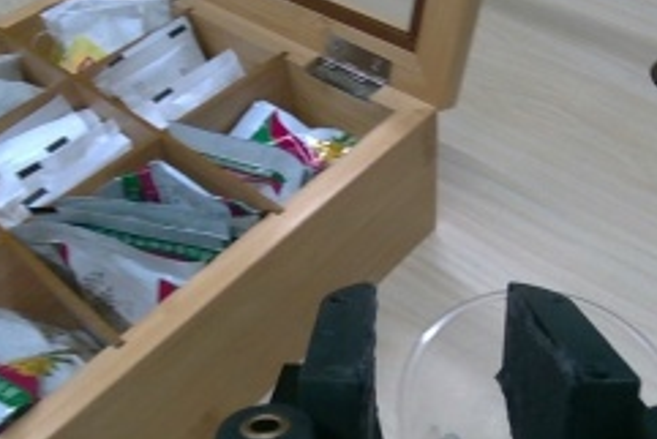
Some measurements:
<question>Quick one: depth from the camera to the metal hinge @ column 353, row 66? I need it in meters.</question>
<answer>The depth is 0.260 metres.</answer>
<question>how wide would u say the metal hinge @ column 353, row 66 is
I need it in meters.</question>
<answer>0.020 metres</answer>
